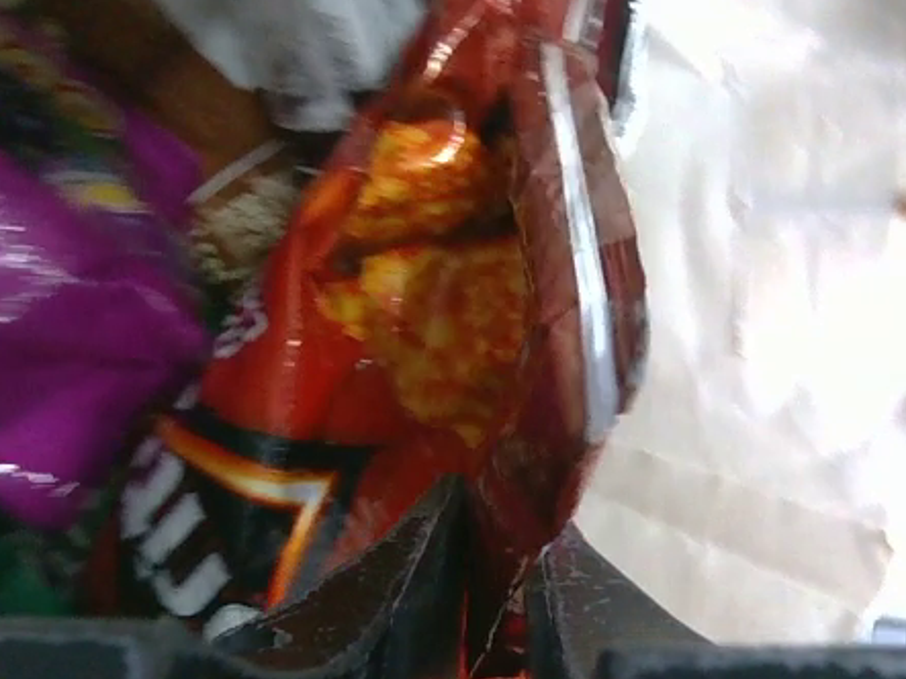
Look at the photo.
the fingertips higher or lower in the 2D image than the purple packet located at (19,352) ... lower
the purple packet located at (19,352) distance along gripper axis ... 3.2 centimeters
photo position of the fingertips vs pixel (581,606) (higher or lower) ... higher
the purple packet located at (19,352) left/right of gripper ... left
